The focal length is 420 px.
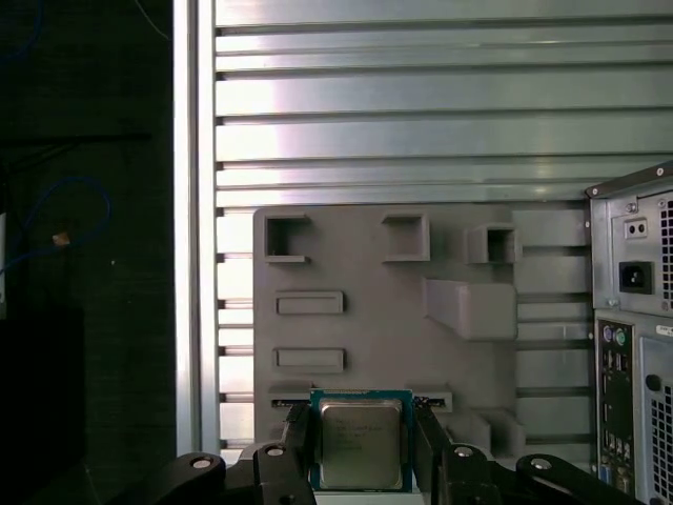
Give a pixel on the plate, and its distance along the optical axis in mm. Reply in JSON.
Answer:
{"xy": [368, 274], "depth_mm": 349}

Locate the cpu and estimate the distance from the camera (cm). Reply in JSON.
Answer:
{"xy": [360, 443], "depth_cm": 14.5}

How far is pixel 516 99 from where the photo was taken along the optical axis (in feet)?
1.17

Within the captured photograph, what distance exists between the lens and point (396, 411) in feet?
0.48

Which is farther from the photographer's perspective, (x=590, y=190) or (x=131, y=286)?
(x=131, y=286)

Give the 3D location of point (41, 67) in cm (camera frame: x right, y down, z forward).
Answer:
(-89.4, -57.4, 124.4)

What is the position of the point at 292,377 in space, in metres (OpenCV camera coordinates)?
(-0.037, 0.100, 0.347)

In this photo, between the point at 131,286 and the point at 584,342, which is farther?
the point at 131,286

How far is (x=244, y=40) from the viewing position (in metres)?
0.36

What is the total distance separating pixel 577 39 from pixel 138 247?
3.893 feet

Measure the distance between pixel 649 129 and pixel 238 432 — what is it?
440 millimetres

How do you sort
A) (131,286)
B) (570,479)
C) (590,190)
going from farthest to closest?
(131,286)
(590,190)
(570,479)

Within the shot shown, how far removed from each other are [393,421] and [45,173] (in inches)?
56.66

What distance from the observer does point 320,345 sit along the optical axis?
0.35m

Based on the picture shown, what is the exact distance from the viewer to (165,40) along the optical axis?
4.051 feet

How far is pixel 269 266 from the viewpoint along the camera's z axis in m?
0.35

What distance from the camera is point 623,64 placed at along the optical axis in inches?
14.07

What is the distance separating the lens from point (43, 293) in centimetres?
121.9

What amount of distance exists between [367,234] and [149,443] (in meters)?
1.16
